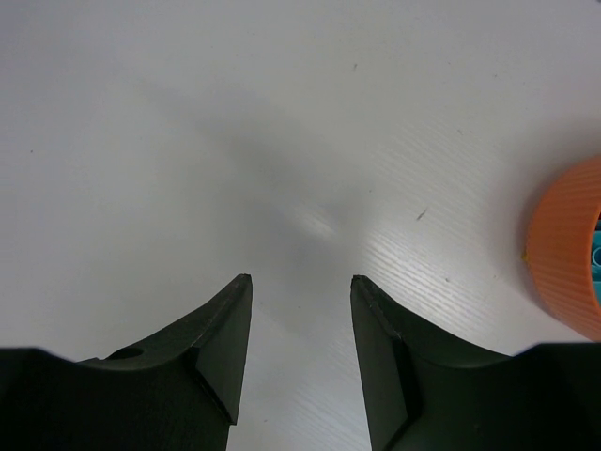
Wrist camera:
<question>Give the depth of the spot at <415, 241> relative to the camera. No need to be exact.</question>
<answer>12 inches</answer>
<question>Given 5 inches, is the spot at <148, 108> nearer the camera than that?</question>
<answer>no</answer>
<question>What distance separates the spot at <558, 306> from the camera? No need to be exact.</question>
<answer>10 inches</answer>
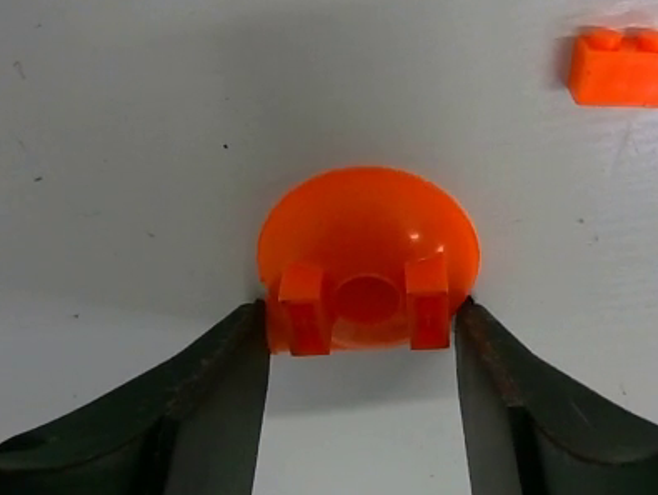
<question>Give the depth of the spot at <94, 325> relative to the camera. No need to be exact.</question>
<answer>6 inches</answer>
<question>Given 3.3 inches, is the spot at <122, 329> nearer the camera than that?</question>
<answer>no</answer>
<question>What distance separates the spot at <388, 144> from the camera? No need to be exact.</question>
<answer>5 inches</answer>
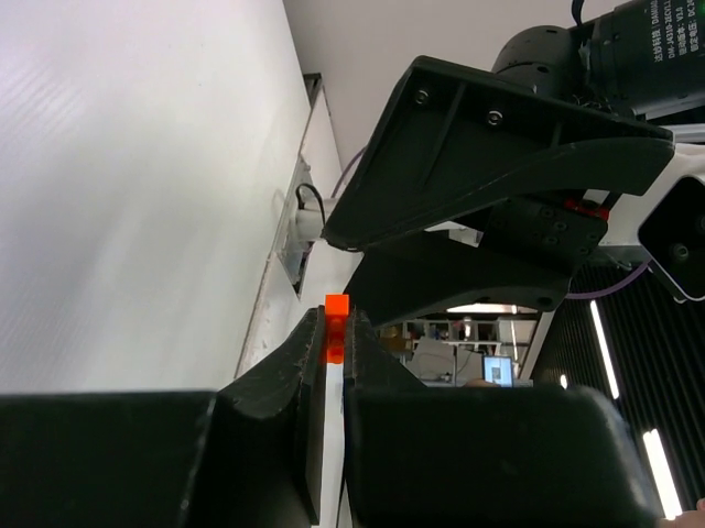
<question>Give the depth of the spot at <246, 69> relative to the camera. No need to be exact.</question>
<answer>20 inches</answer>
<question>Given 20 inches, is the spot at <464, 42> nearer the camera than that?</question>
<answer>no</answer>
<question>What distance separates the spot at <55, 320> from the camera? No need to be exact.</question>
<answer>10 inches</answer>
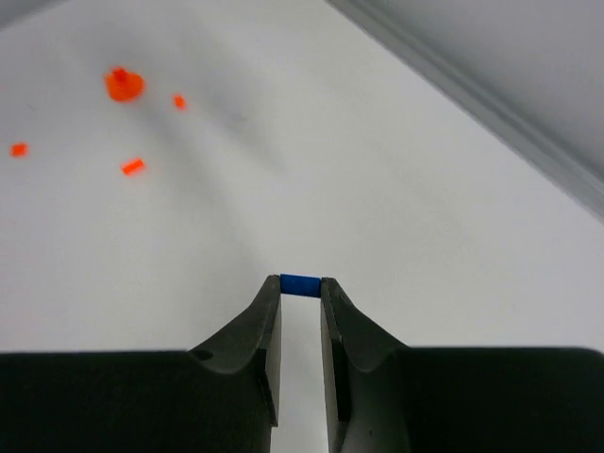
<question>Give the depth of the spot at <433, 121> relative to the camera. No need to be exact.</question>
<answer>17 inches</answer>
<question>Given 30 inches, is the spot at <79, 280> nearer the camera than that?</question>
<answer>yes</answer>
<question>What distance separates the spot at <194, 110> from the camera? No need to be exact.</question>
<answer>18 inches</answer>
